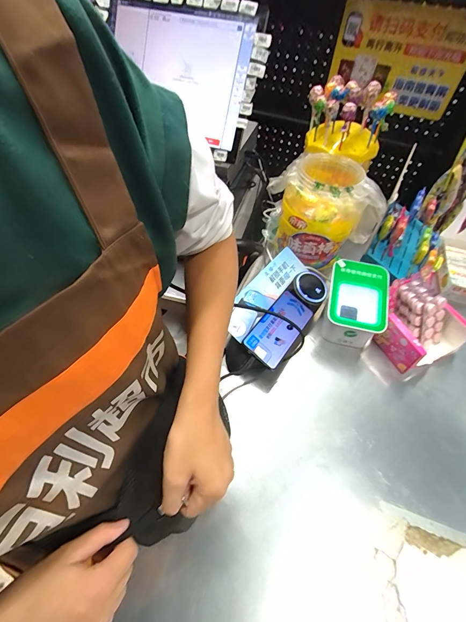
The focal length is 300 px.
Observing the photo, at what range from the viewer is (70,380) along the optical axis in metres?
0.20

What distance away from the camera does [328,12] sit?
744 mm

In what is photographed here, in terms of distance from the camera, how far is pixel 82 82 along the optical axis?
170mm

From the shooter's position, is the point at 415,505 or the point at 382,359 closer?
the point at 415,505

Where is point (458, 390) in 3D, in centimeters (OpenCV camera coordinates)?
(40.2, 14.1, 53.7)

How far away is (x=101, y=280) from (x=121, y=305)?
2.6 cm

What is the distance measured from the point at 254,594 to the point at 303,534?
91 millimetres

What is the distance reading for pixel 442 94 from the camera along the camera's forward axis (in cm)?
74.3

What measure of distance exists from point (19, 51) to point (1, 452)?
0.22 meters

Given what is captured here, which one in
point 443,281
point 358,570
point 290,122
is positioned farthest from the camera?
point 290,122

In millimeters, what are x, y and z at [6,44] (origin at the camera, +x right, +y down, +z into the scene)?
(-110, -129, 147)

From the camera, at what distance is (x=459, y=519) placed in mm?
425

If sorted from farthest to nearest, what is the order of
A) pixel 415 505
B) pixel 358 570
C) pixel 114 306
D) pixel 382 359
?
pixel 382 359
pixel 415 505
pixel 358 570
pixel 114 306

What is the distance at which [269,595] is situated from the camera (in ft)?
1.21

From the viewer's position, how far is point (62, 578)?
244 mm

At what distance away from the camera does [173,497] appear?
0.28 metres

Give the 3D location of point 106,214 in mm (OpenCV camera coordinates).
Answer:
(-82, -63, 196)

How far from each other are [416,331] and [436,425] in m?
0.16

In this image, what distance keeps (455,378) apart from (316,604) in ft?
1.40

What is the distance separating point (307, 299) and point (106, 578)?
0.49 meters

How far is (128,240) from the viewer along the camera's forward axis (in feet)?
0.70

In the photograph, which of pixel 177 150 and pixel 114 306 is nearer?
pixel 114 306

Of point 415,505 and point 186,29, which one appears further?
point 186,29
